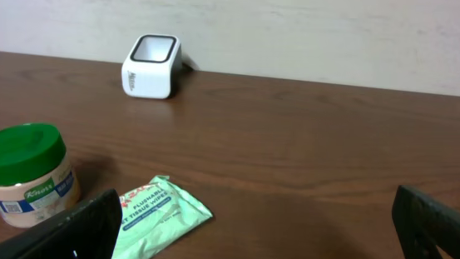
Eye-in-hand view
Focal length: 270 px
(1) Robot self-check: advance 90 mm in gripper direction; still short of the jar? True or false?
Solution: True
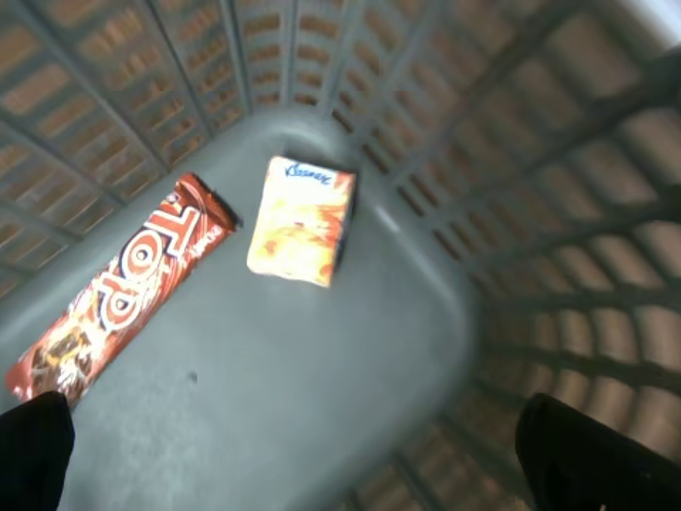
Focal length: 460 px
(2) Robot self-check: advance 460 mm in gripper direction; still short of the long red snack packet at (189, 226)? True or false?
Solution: False
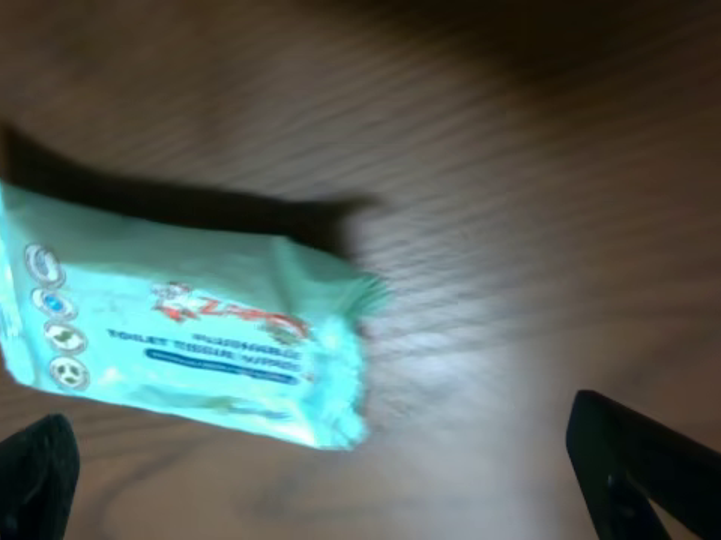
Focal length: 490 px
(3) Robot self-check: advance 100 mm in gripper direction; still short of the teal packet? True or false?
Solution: False
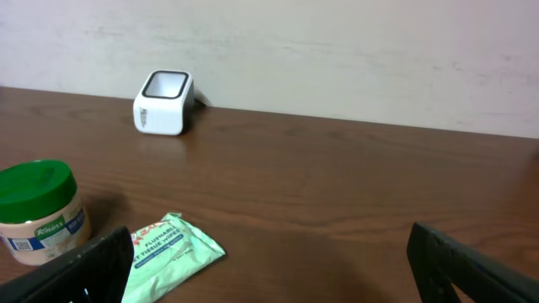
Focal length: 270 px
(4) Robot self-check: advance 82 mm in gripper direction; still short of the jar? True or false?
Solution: True
